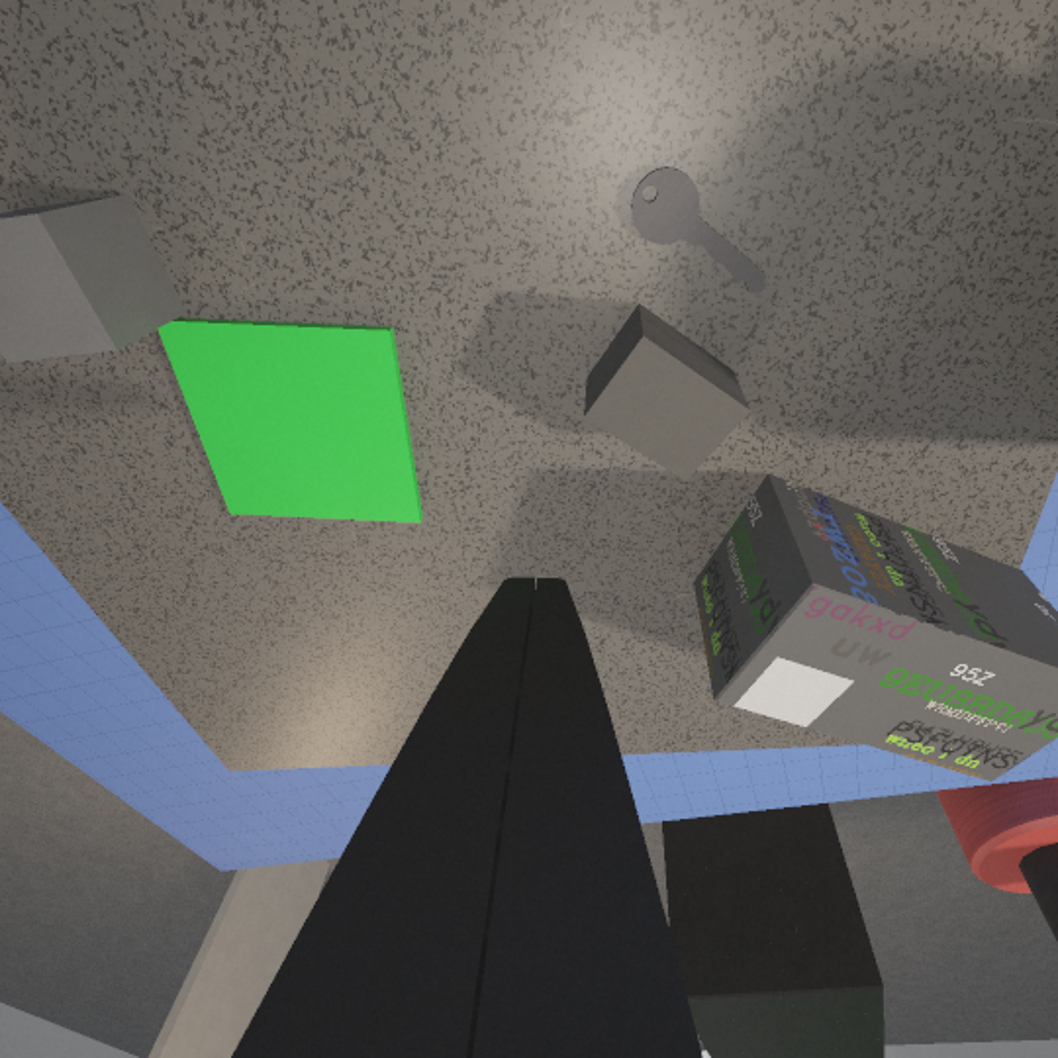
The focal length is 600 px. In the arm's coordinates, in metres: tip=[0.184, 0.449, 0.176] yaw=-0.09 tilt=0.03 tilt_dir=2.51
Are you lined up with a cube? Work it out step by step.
Cube: pixel (57, 277)
Where the gripper would land: (561, 413)
Offset right in the picture ~ -0.124 m
Offset up in the picture ~ 0.048 m
Picture right, in the arm's axes = (cos(yaw), sin(yaw)) = (cos(-0.09), sin(-0.09)) = (0.996, -0.090)
Picture up, in the arm's axes = (-sin(yaw), cos(yaw)) = (0.090, 0.996)
Move = offset right * picture right + offset up * picture up = -0.124 * (0.996, -0.090) + 0.048 * (0.090, 0.996) = (-0.119, 0.059) m
Goal = tip + move = (0.184, 0.449) + (-0.119, 0.059) = (0.065, 0.508) m
Length of the move = sqrt((-0.119)**2 + 0.059**2) = 0.133 m
Lined up (within 0.02 m)? 0.133 >= 0.02, so no
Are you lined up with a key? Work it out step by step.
Key: pixel (686, 224)
Where the gripper would land: (561, 413)
Offset right in the picture ~ 0.035 m
Offset up in the picture ~ 0.058 m
Picture right, in the arm's axes = (cos(yaw), sin(yaw)) = (cos(-0.09), sin(-0.09)) = (0.996, -0.090)
Picture up, in the arm's axes = (-sin(yaw), cos(yaw)) = (0.090, 0.996)
Move = offset right * picture right + offset up * picture up = 0.035 * (0.996, -0.090) + 0.058 * (0.090, 0.996) = (0.040, 0.055) m
Goal = tip + move = (0.184, 0.449) + (0.040, 0.055) = (0.224, 0.504) m
Length of the move = sqrt(0.040**2 + 0.055**2) = 0.068 m
Lined up (within 0.02 m)? 0.068 >= 0.02, so no
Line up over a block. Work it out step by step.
Block: pixel (663, 394)
Where the gripper would land: (561, 413)
Offset right in the picture ~ 0.030 m
Offset up in the picture ~ 0.021 m
Picture right, in the arm's axes = (cos(yaw), sin(yaw)) = (cos(-0.09), sin(-0.09)) = (0.996, -0.090)
Picture up, in the arm's axes = (-sin(yaw), cos(yaw)) = (0.090, 0.996)
Move = offset right * picture right + offset up * picture up = 0.030 * (0.996, -0.090) + 0.021 * (0.090, 0.996) = (0.032, 0.018) m
Goal = tip + move = (0.184, 0.449) + (0.032, 0.018) = (0.216, 0.467) m
Length of the move = sqrt(0.032**2 + 0.018**2) = 0.037 m
Lined up to begin with (within 0.02 m)? 0.037 >= 0.02, so no
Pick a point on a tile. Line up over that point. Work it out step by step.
Tile: pixel (298, 416)
Where the gripper would land: (561, 413)
Offset right in the picture ~ -0.089 m
Offset up in the picture ~ -0.003 m
Picture right, in the arm's axes = (cos(yaw), sin(yaw)) = (cos(-0.09), sin(-0.09)) = (0.996, -0.090)
Picture up, in the arm's axes = (-sin(yaw), cos(yaw)) = (0.090, 0.996)
Move = offset right * picture right + offset up * picture up = -0.089 * (0.996, -0.090) + (-0.003) * (0.090, 0.996) = (-0.089, 0.005) m
Goal = tip + move = (0.184, 0.449) + (-0.089, 0.005) = (0.095, 0.454) m
Length of the move = sqrt((-0.089)**2 + 0.005**2) = 0.089 m
Lined up to begin with (within 0.02 m)? 0.089 >= 0.02, so no
